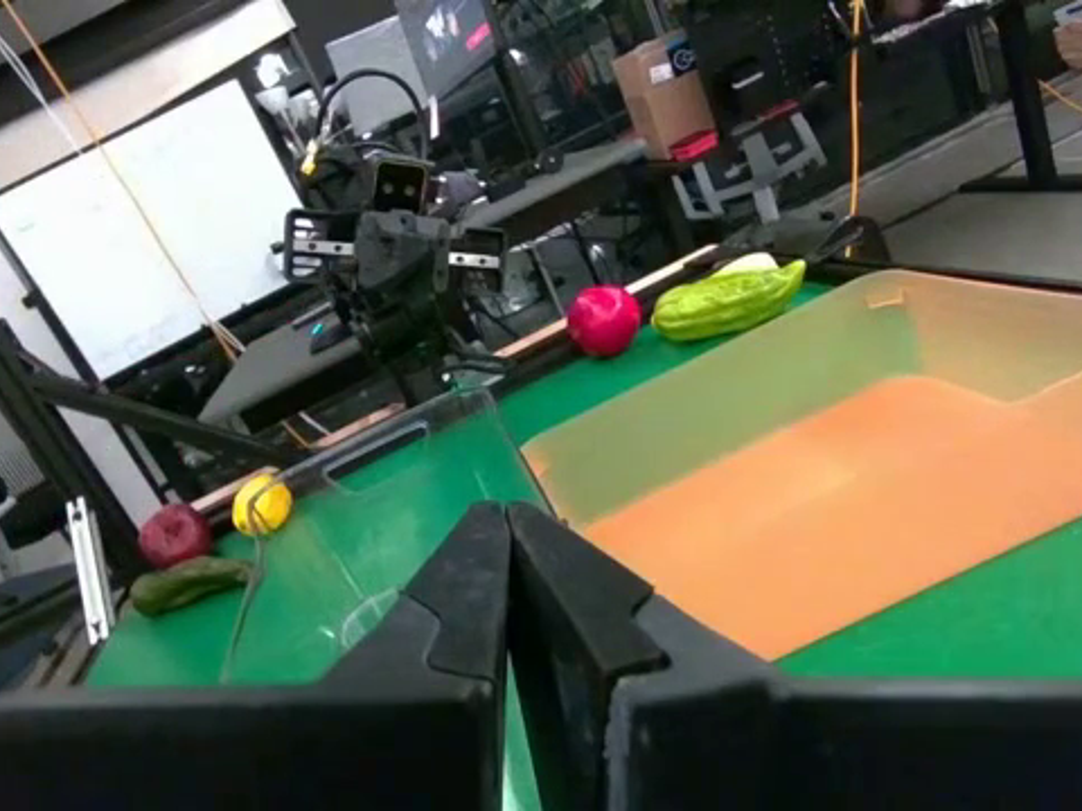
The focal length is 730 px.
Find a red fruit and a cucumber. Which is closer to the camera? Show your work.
Red fruit: pixel (602, 318), depth ~ 70.2 cm
Cucumber: pixel (167, 589), depth ~ 63.1 cm
Depths: 63.1 < 70.2
Answer: cucumber
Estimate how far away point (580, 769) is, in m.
0.07
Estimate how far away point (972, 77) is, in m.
3.58
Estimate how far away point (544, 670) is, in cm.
8.1
